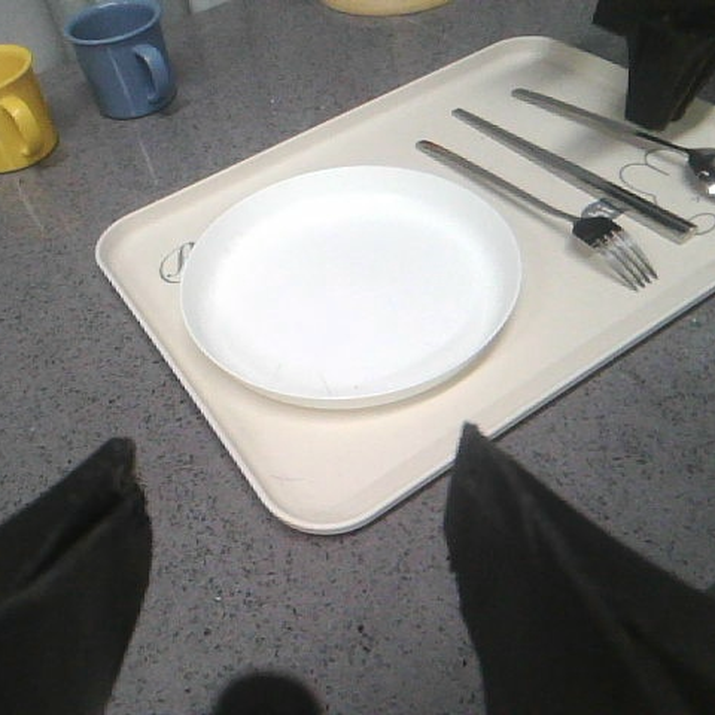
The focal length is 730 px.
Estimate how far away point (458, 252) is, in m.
0.413
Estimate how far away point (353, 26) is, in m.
0.640
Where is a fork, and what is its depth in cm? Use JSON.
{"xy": [598, 231], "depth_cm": 39.4}
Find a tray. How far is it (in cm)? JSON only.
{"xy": [326, 469], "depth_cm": 33.1}
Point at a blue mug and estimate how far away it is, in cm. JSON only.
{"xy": [115, 37], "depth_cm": 53.2}
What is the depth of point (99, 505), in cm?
9.3
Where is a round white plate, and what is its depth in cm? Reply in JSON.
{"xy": [347, 286], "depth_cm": 40.8}
